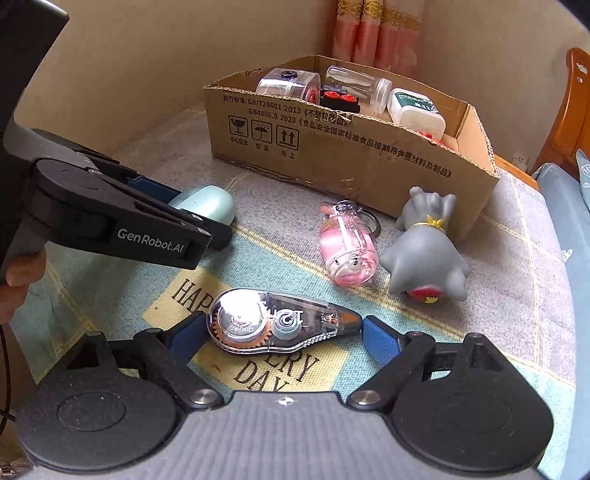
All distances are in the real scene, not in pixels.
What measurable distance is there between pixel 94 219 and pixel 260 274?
11.9 centimetres

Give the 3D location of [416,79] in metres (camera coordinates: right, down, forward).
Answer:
(0.626, -0.828, 1.007)

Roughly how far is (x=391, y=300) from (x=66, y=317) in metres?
0.230

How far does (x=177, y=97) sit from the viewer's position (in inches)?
13.33

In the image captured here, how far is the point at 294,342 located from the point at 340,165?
0.140 meters

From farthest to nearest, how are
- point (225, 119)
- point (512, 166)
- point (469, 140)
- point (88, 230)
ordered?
point (512, 166) → point (469, 140) → point (225, 119) → point (88, 230)

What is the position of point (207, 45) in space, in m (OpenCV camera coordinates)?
(-0.120, -0.322, 0.324)

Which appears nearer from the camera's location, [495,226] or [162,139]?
[495,226]

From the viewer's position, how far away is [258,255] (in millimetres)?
192

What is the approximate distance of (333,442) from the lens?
0.043 meters

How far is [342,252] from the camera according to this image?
0.535 feet

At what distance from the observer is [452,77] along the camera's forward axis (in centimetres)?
90.0

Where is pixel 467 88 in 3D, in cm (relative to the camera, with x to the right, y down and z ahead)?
(85.0, -76.9, 89.2)

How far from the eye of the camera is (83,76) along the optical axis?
0.642ft

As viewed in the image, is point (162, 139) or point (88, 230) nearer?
point (88, 230)

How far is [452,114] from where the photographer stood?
310 mm

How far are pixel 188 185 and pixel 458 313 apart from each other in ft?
0.817

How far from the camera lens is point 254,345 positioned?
130 mm

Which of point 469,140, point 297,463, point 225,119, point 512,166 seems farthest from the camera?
point 512,166

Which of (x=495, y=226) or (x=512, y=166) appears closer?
(x=495, y=226)

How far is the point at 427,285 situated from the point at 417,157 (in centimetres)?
8.8

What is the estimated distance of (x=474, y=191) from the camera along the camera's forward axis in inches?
6.24

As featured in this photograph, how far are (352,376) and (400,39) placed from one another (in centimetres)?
99.1
